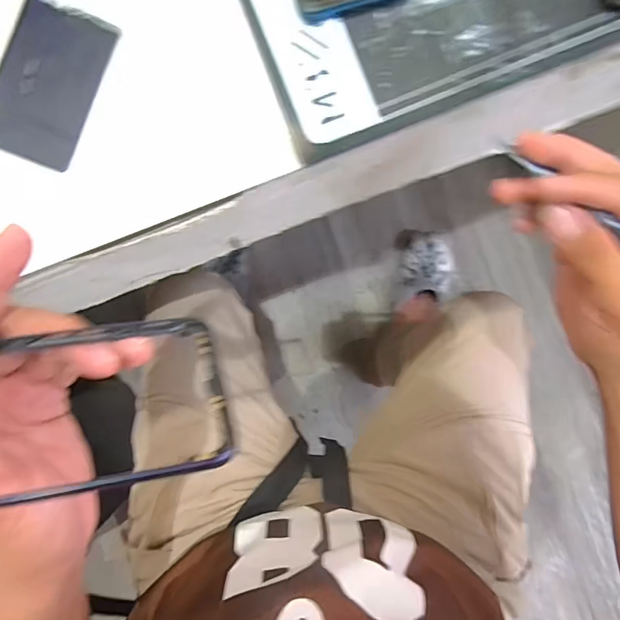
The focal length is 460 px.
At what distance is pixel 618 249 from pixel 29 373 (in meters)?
0.31

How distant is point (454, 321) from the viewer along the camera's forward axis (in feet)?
1.88

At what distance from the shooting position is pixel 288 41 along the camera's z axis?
1.024 feet

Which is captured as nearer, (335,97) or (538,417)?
(335,97)

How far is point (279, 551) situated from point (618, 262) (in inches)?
11.55

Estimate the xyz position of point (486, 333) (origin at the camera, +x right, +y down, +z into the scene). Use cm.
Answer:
(19.9, 3.2, 55.1)

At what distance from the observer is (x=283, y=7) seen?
31.4cm

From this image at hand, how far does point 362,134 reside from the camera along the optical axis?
1.020 feet

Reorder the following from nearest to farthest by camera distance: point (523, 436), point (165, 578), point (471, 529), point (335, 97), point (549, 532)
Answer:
point (335, 97), point (165, 578), point (471, 529), point (523, 436), point (549, 532)

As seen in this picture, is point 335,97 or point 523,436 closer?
point 335,97

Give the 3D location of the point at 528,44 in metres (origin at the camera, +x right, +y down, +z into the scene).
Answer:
(0.130, -0.157, 0.316)

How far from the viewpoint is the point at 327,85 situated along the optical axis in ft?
1.02

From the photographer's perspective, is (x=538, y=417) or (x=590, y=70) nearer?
(x=590, y=70)

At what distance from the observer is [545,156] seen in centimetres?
28.1

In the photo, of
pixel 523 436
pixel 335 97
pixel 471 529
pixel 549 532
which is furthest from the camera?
pixel 549 532

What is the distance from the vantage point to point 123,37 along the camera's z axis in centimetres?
30.9

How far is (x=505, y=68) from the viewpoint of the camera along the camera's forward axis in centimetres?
31.6

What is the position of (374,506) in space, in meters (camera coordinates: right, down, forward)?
(0.067, 0.211, 0.476)

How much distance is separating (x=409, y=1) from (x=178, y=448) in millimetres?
425

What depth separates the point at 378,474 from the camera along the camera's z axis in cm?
50.0

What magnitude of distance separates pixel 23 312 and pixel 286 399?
2.944ft

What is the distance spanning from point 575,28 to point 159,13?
0.26 meters

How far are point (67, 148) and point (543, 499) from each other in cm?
116.7
